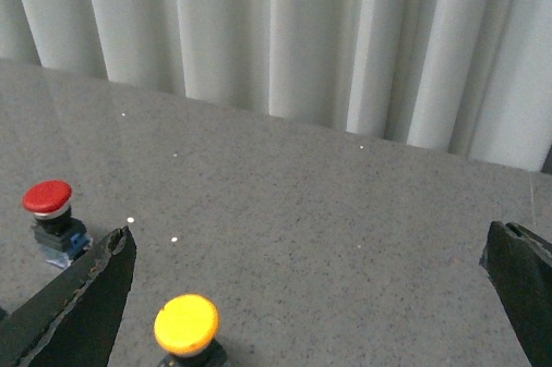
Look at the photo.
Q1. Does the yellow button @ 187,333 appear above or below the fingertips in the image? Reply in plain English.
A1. In the image, the yellow button @ 187,333 is below the fingertips.

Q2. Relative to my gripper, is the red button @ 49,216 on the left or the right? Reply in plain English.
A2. The lateral correction needed for the red button @ 49,216 is to the left.

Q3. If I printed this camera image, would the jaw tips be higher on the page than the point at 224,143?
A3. No.

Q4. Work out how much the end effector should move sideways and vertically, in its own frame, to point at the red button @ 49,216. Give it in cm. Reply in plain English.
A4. To line the gripper up with the red button @ 49,216 in its own frame, it should move 18.3 centimeters to the left and 16.2 centimeters down.

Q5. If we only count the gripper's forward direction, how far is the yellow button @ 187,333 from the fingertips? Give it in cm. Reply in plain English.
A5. Looking down the gripper's axis, the fingertips are behind the yellow button @ 187,333 by 8.9 centimeters.

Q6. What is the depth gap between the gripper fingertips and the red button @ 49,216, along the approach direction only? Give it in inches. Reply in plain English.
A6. The axial distance from the jaws to the red button @ 49,216 is 7.9 inches.

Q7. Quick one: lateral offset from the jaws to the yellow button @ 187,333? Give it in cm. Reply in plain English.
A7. Laterally, the yellow button @ 187,333 lies away from the gripper tips by 5.2 centimeters to the left.

